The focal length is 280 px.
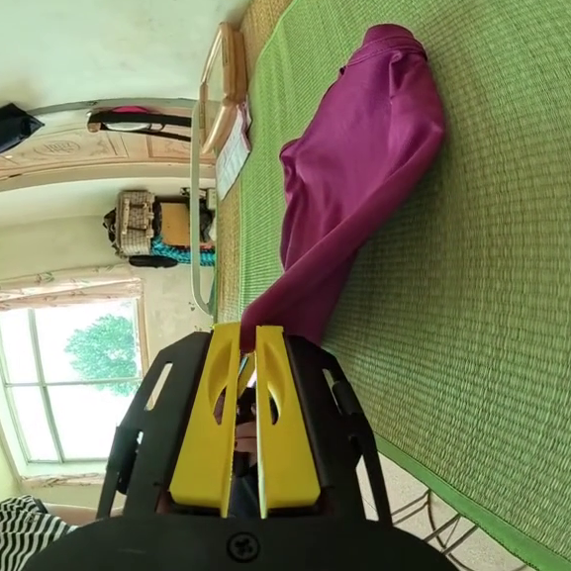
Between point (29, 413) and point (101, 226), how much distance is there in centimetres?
240.0

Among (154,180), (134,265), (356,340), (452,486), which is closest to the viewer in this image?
(452,486)

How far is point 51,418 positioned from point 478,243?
12.337 ft

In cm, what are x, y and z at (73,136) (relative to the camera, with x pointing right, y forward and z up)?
(-99.8, 102.7, 80.8)

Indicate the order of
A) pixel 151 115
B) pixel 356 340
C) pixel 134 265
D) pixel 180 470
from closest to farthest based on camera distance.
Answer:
1. pixel 180 470
2. pixel 356 340
3. pixel 151 115
4. pixel 134 265

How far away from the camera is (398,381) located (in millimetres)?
226

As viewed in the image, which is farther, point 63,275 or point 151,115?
point 63,275

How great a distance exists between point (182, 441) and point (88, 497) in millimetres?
3765

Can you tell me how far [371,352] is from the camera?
0.851 feet

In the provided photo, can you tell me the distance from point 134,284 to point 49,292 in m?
0.888

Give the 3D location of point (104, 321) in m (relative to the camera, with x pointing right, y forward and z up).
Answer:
(-1.831, 2.403, -0.312)

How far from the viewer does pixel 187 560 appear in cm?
3.2

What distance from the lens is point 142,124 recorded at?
37.72 inches

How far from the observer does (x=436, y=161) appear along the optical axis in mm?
195

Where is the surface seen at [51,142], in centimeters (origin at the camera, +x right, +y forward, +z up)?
(-114.8, 101.6, 81.4)

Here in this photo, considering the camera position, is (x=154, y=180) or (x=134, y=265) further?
(x=134, y=265)

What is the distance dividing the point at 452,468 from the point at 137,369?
302.8cm

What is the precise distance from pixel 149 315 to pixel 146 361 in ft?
1.628

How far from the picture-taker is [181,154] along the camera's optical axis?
1610 mm

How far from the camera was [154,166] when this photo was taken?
5.581 feet

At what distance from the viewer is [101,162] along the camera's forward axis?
148.2cm

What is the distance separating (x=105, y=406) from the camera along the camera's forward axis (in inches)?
95.83

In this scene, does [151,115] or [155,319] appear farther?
[155,319]
